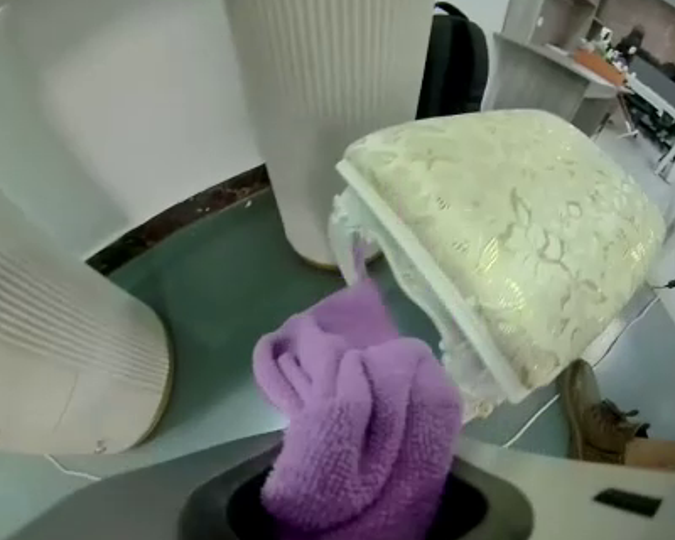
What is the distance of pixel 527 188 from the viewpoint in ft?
0.569

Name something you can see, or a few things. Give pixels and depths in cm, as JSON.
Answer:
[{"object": "seat", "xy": [515, 238], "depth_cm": 14.9}, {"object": "bunched cloth", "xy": [360, 454], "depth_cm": 6.7}]

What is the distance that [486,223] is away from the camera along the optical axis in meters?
0.157

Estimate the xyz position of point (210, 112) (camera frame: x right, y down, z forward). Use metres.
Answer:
(-0.319, -0.406, 0.568)

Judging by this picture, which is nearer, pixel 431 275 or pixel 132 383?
pixel 431 275

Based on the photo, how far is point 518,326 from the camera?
133 millimetres

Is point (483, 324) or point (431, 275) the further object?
point (431, 275)

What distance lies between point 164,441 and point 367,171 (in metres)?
0.652

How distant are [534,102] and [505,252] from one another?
3.975ft

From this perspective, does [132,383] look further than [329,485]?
Yes

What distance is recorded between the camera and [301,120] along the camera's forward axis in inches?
13.23

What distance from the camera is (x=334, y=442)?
0.212ft

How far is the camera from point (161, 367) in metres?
0.473

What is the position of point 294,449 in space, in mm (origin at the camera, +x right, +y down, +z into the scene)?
(-14, 55, 66)

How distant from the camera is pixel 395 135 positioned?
217 millimetres

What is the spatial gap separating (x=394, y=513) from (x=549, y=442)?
0.663 m

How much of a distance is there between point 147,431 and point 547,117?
35.65 inches

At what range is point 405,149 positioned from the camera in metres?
0.204
